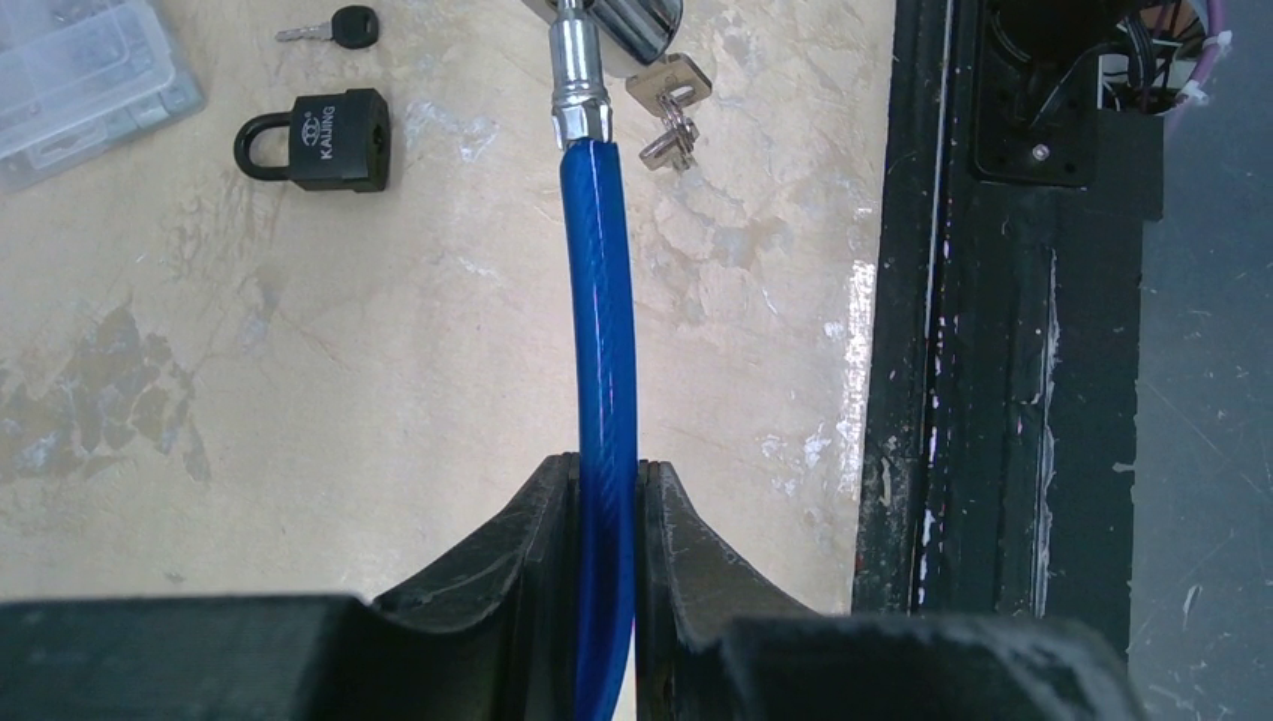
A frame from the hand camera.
In the real world, how wide is the black padlock at (338,135) in cm? Return JSON.
Answer: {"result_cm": 5.3}
What is the length of the black padlock at (338,135) at its widest or tallest, whichever is longer in cm? Return JSON.
Answer: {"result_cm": 9.2}
Where along the depth axis is the small key at (352,29), counting from the camera in cm? Return JSON.
Answer: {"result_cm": 39.4}
Q: distance between the small key at (352,29) and the black padlock at (338,135) in cm? Return JSON.
Answer: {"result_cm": 8.4}
